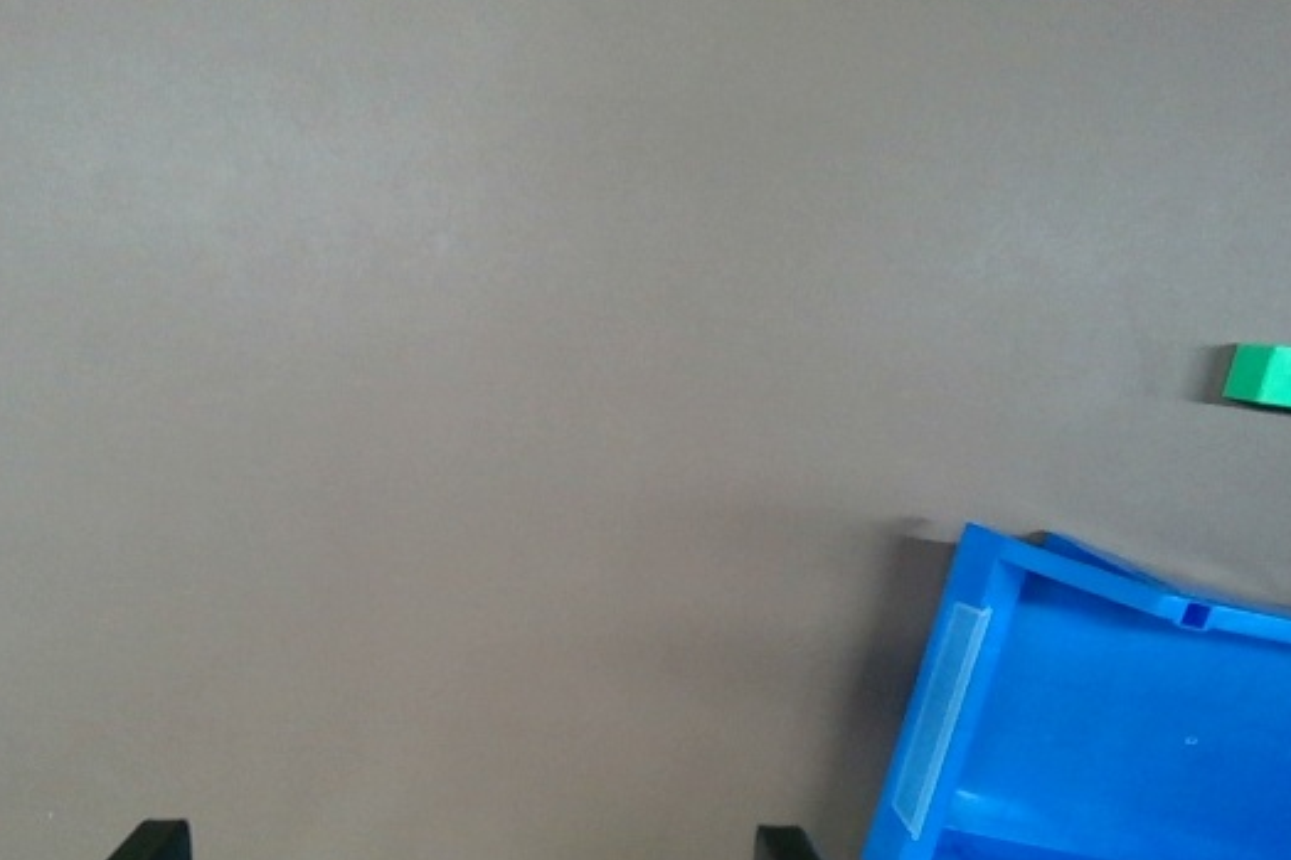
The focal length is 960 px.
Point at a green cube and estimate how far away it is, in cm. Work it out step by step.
Position in the image: (1272, 373)
Endpoints: (1267, 408), (1276, 345)
Apparent span = √((1276 - 1267)² + (408 - 345)²) = 64 px
Actual span ≈ 3.8 cm
Depth = focal length × actual span / apparent span = 960 × 3.8 / 64 = 57.0 cm
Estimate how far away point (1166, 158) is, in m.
0.58
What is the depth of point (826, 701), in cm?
65.6
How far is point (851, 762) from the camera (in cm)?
66.5
